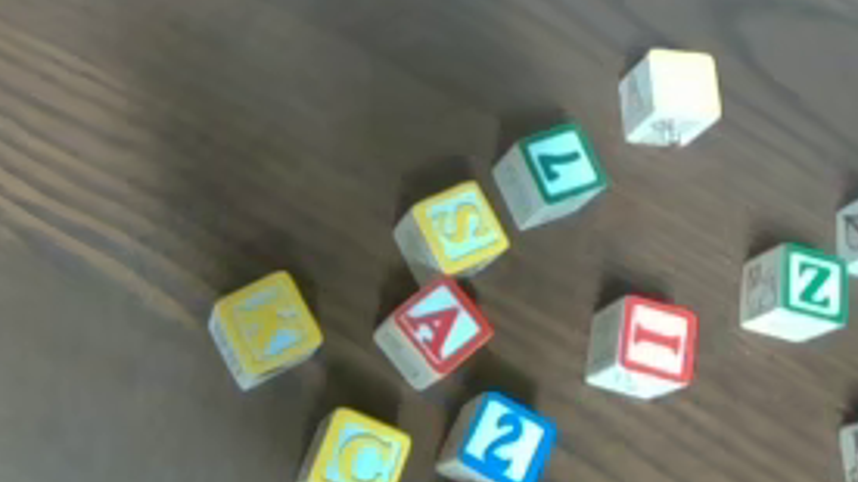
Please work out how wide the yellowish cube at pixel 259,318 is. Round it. 3 centimetres
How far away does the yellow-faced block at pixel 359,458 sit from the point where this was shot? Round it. 35 centimetres
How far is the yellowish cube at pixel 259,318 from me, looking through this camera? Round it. 36 centimetres
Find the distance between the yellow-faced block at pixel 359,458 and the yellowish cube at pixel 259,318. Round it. 6 centimetres
